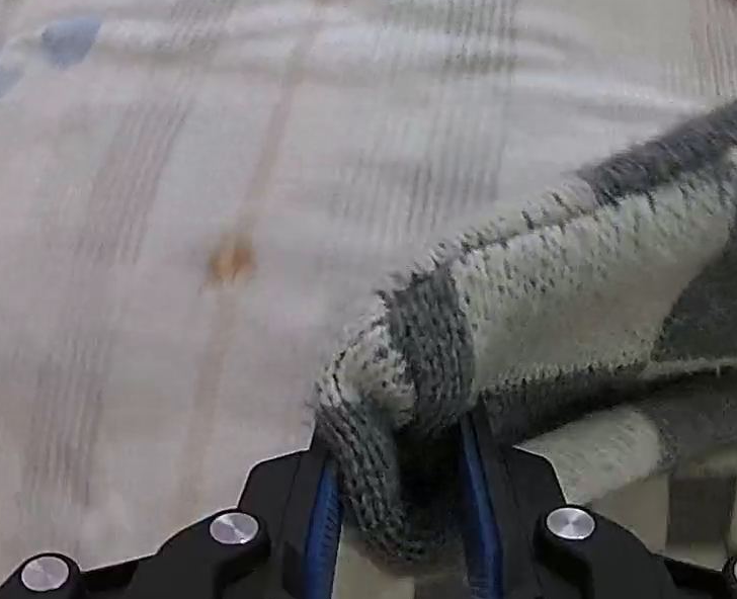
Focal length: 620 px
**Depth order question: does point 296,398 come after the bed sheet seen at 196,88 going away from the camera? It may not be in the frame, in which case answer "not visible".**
nope

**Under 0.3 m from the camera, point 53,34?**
nope

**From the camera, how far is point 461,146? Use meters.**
0.375 m

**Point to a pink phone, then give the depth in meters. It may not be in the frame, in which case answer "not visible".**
not visible

